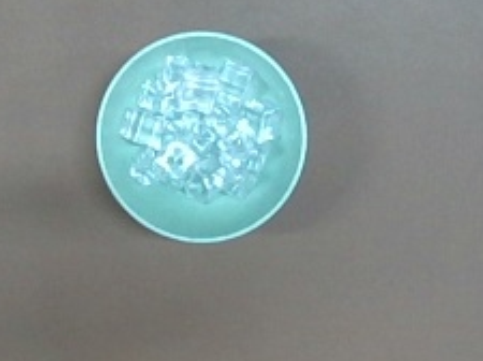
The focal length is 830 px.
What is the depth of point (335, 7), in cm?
55.6
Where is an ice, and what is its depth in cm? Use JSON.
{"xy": [198, 134], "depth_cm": 56.5}
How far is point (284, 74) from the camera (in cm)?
53.0
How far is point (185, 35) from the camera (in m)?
0.530
